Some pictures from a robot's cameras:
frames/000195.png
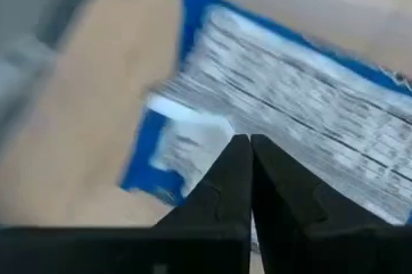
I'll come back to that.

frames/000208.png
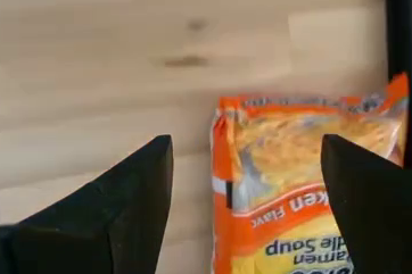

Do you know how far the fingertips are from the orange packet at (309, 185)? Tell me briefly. Measured from the fingertips, the orange packet at (309, 185) is 0.098 meters away.
